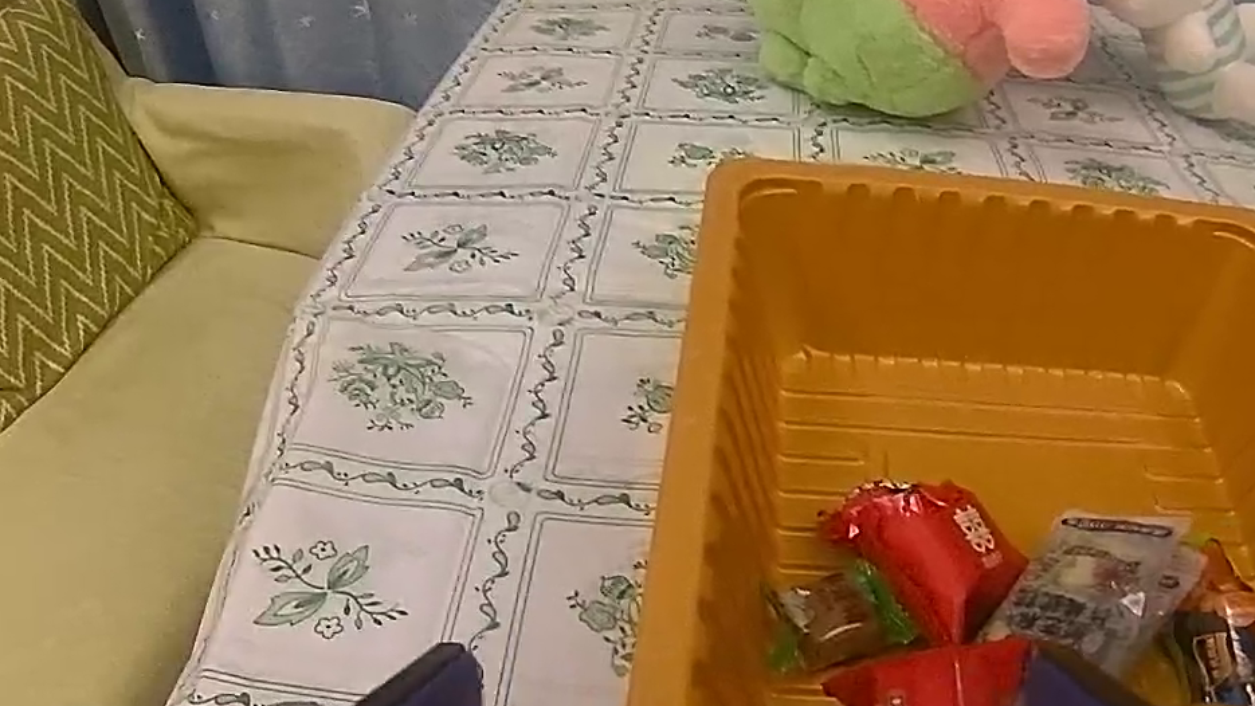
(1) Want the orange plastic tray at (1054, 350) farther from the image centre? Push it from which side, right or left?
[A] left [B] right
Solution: A
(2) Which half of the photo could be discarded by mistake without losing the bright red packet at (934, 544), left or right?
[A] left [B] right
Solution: A
